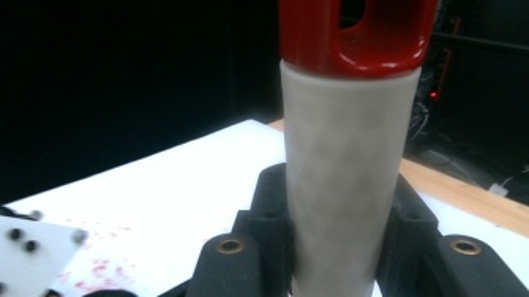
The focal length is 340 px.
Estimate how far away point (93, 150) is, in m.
0.935
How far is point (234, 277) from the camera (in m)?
0.063
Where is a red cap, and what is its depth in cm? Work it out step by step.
Location: (375, 49)
Opposite edges: (281, 36), (428, 36)
Apparent size = 428 - 281 = 147 px
Actual size: about 2.5 cm
Depth = focal length * actual size / apparent size = 340 * 2.5 / 147 = 5.8 cm
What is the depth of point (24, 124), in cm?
78.9
